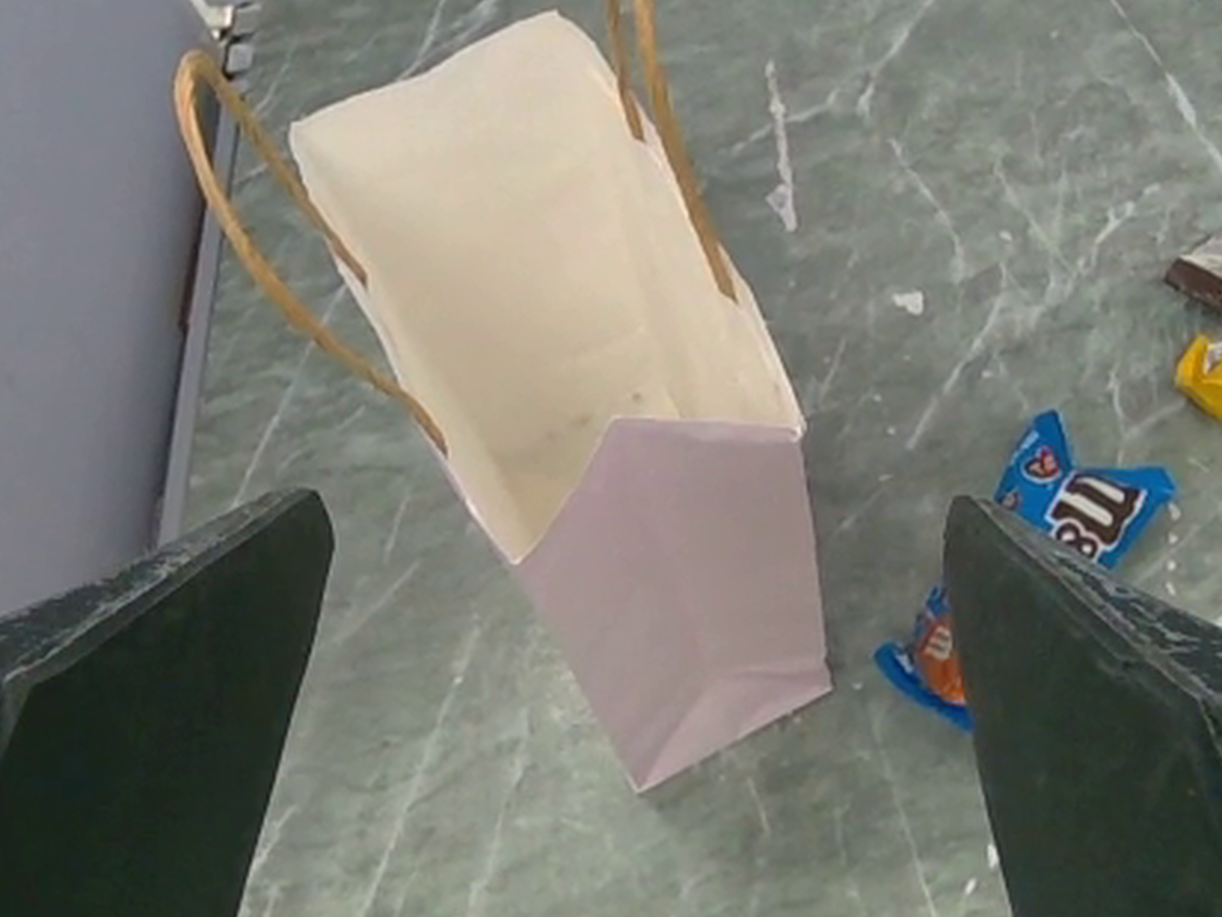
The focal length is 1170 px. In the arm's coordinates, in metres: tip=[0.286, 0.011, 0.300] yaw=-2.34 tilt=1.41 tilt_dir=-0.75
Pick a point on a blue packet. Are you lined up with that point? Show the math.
Blue packet: pixel (1098, 508)
Going straight down, the gripper lands at: (801, 869)
Offset right in the image: about 0.112 m
Offset up in the image: about 0.114 m
Image right, in the arm's axes = (cos(yaw), sin(yaw)) = (cos(-2.34), sin(-2.34)) = (-0.696, -0.718)
Image up, in the arm's axes = (-sin(yaw), cos(yaw)) = (0.718, -0.696)
Move = offset right * image right + offset up * image up = 0.112 * (-0.696, -0.718) + 0.114 * (0.718, -0.696) = (0.004, -0.160) m
Target = tip + move = (0.286, 0.011) + (0.004, -0.160) = (0.290, -0.149) m
Length of the move = sqrt(0.004^2 + (-0.160)^2) = 0.160 m
Lined up (within 0.02 m)? 0.160 >= 0.02, so no
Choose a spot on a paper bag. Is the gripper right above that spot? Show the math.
Paper bag: pixel (550, 292)
Going straight down, the gripper lands at: (801, 869)
Offset right in the image: about -0.078 m
Offset up in the image: about 0.179 m
Image right, in the arm's axes = (cos(yaw), sin(yaw)) = (cos(-2.34), sin(-2.34)) = (-0.696, -0.718)
Image up, in the arm's axes = (-sin(yaw), cos(yaw)) = (0.718, -0.696)
Move = offset right * image right + offset up * image up = -0.078 * (-0.696, -0.718) + 0.179 * (0.718, -0.696) = (0.183, -0.069) m
Target = tip + move = (0.286, 0.011) + (0.183, -0.069) = (0.469, -0.058) m
Length of the move = sqrt(0.183^2 + (-0.069)^2) = 0.196 m
Lined up (within 0.02 m)? 0.196 >= 0.02, so no
